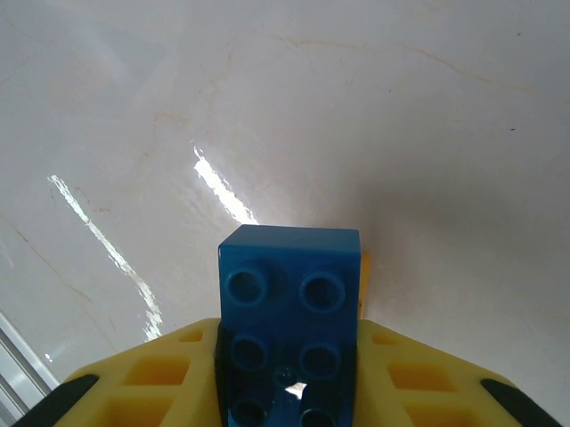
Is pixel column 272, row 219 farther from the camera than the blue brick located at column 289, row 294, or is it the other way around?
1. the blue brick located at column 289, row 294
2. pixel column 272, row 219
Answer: 2.
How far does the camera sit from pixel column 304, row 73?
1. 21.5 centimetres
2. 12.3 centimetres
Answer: 2.
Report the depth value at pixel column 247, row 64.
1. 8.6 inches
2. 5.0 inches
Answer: 2.
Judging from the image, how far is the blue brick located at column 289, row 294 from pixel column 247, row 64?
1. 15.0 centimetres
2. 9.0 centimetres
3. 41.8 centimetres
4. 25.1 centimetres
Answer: 2.
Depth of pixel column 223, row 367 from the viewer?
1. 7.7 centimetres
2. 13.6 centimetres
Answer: 1.
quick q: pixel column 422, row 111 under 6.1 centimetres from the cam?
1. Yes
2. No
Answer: 2.
